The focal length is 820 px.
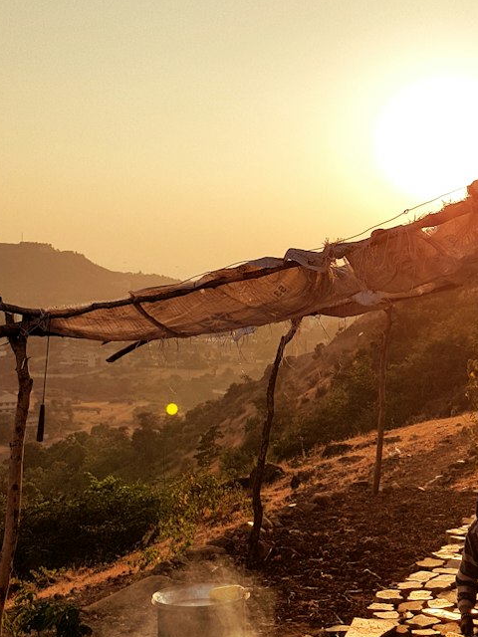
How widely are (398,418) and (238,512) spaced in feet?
48.6

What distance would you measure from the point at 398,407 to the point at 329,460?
31.2ft

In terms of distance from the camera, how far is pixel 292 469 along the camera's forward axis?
67.5ft

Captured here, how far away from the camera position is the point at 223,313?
22.2 ft

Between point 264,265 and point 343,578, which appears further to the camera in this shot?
point 343,578

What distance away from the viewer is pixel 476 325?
3225 centimetres

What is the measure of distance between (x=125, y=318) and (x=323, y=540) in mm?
5078

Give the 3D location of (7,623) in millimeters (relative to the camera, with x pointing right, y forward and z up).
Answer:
(-2393, 8913, -3169)

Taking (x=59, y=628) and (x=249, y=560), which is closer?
(x=59, y=628)

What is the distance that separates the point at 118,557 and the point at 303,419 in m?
15.1

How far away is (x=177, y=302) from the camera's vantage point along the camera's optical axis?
22.0ft

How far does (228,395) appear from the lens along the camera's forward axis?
2193 inches

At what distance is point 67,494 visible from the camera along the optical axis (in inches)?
824

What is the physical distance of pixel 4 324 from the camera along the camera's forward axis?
694cm

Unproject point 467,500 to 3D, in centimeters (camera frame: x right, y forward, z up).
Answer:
(338, 1205, -267)

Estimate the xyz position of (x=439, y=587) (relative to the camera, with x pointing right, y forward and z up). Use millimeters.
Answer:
(1984, 8116, -2648)

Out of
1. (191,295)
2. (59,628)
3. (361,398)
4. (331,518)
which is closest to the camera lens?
(59,628)

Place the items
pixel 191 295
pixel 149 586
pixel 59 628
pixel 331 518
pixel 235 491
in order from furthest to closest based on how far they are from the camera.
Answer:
pixel 235 491
pixel 331 518
pixel 149 586
pixel 191 295
pixel 59 628

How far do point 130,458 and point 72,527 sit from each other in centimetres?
2464

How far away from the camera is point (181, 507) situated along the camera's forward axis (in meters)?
15.3

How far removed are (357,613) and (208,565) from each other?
2.33 metres

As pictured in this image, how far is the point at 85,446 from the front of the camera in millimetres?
44489

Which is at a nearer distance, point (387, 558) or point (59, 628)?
point (59, 628)
